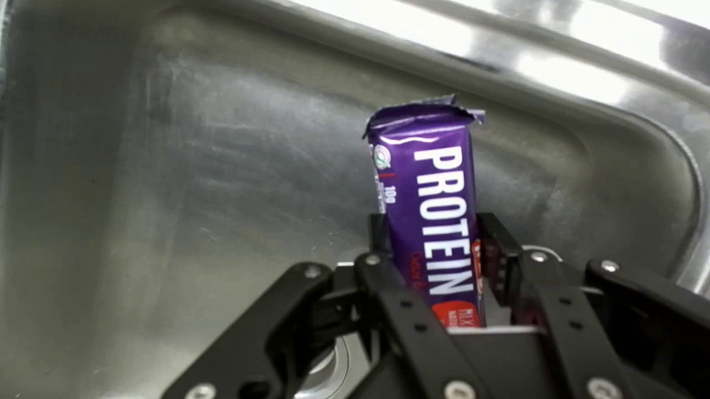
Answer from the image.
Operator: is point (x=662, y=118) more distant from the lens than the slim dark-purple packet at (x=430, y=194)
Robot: yes
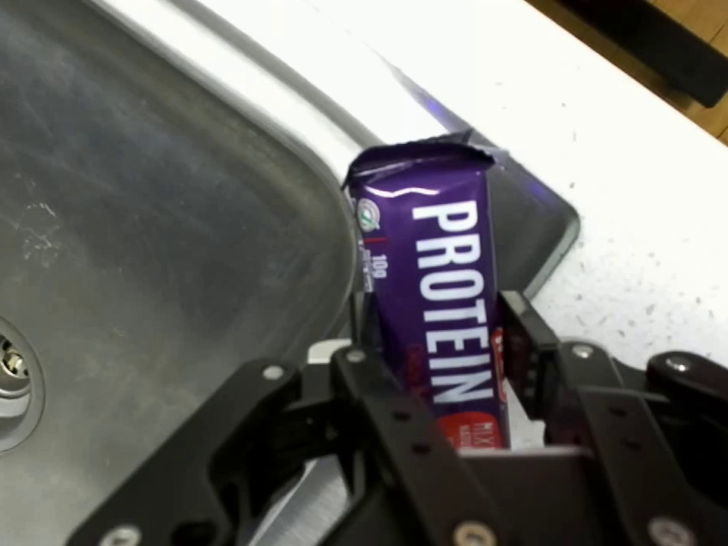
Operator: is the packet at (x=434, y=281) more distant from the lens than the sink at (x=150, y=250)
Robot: no
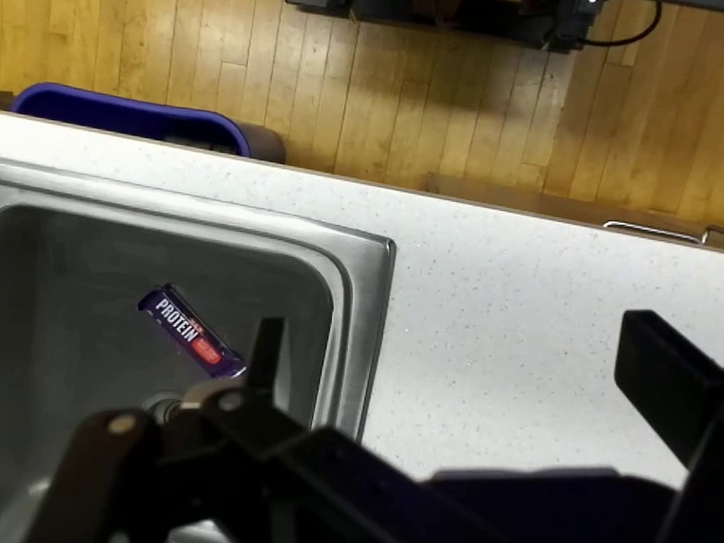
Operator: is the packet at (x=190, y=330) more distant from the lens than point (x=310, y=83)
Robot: no
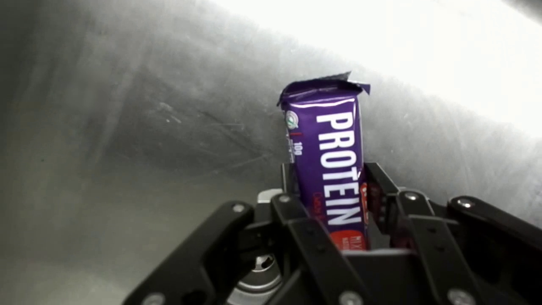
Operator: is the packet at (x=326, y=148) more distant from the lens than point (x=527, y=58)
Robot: no
